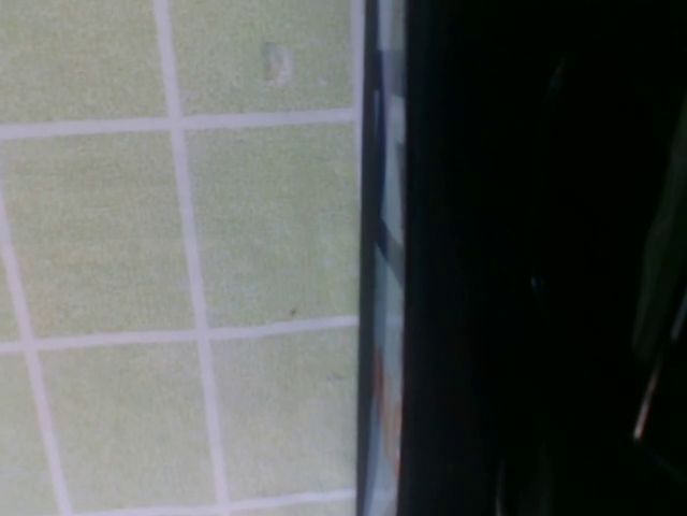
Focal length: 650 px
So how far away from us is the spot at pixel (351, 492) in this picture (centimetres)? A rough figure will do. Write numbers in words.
Seventeen centimetres
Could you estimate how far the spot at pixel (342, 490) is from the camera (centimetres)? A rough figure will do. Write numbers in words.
Seventeen centimetres
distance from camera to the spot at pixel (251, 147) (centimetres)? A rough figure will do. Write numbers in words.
Fourteen centimetres
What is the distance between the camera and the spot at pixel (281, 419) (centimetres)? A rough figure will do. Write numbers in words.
Sixteen centimetres
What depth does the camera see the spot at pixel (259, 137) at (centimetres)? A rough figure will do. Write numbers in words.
Fourteen centimetres
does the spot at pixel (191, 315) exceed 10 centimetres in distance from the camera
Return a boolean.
True
